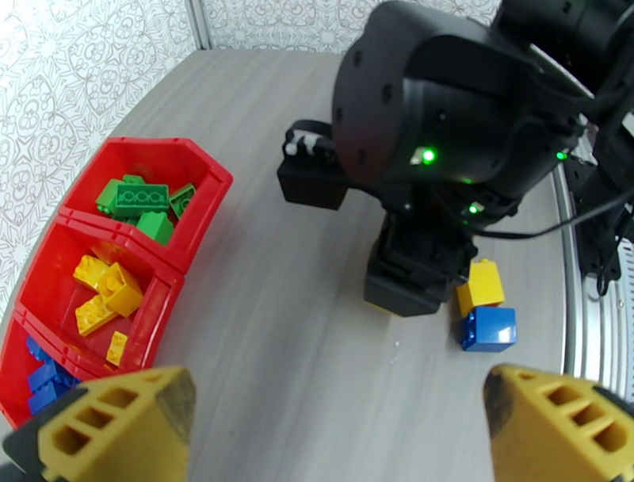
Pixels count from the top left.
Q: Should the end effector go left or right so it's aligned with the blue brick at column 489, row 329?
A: Right, no doubt.
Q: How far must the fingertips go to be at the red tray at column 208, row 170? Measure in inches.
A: It's 11.5 inches.
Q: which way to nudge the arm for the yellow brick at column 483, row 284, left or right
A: Easy: right.
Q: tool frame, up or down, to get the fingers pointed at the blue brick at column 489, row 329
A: For pointing at the blue brick at column 489, row 329, the required vertical shift in the gripper's own frame is down.
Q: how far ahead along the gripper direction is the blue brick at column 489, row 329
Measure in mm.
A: That'd be 116 millimetres.
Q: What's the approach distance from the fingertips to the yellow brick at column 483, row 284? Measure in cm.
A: 15.1 centimetres along the approach axis.
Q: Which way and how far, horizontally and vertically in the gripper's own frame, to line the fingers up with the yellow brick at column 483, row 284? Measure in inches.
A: Go 5.0 inches to the right and 2.9 inches down.
